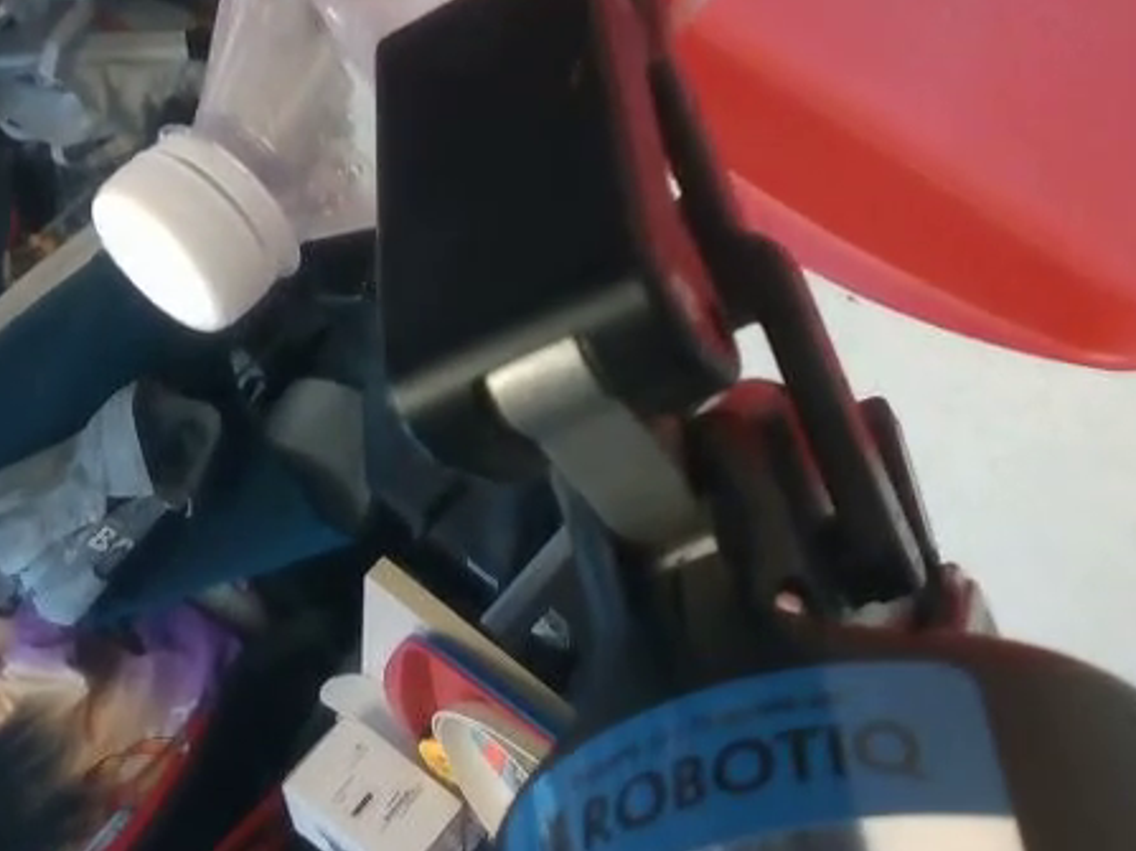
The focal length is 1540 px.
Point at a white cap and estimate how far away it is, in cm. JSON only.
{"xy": [186, 219], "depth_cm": 25.7}
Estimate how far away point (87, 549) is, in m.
2.034
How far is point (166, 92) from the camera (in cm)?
235.1
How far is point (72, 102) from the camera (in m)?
2.281
